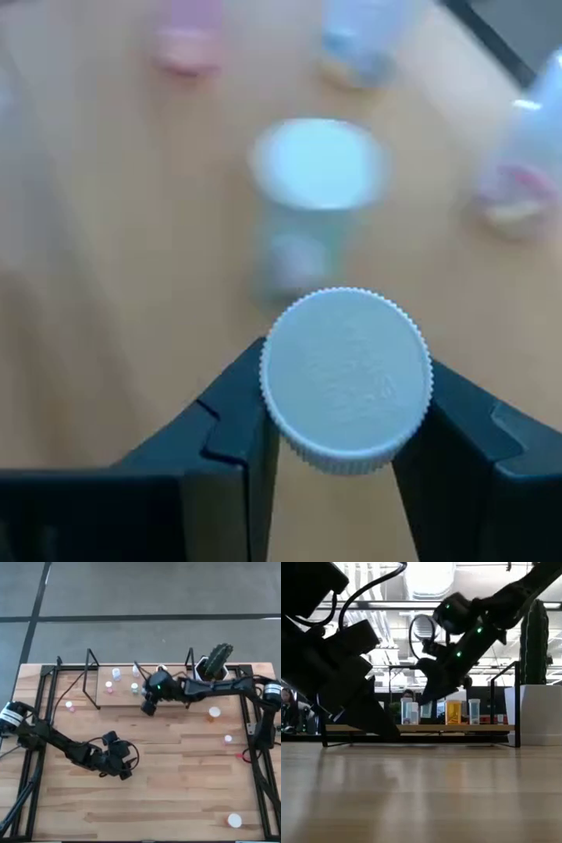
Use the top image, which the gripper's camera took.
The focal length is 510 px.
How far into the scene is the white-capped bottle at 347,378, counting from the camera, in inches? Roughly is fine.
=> The camera is 3 inches from the white-capped bottle at 347,378.
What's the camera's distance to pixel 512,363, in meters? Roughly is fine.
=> Its depth is about 0.16 meters.
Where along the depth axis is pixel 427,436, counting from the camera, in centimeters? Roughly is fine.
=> Depth: 8 centimeters.
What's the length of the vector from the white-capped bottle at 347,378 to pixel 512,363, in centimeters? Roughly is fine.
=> Around 11 centimeters, point to point.
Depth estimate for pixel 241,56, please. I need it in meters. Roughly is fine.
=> Pixel 241,56 sits about 0.21 meters away.
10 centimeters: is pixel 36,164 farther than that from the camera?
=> Yes.
